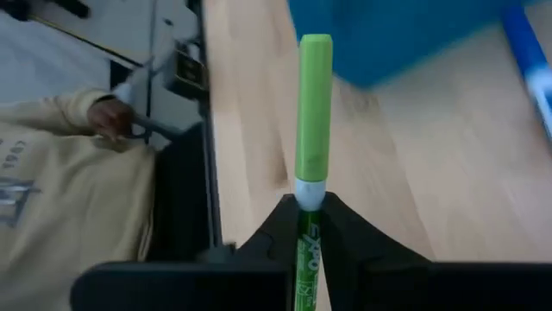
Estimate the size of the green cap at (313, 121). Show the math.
True size: about 4.3 cm
Edge pixels: (311, 181), (317, 35)
Size in the image = sqrt((317 - 311)^2 + (181 - 35)^2) = 146 px
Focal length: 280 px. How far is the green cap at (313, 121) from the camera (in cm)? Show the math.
Depth = focal length * true size / size in the image = 280 * 4.3 / 146 = 8.2 cm
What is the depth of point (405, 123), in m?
0.195
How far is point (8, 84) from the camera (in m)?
1.576
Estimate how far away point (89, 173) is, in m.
0.526
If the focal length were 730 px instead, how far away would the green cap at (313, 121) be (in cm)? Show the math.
Depth = focal length * true size / size in the image = 730 * 4.3 / 146 = 21.5 cm
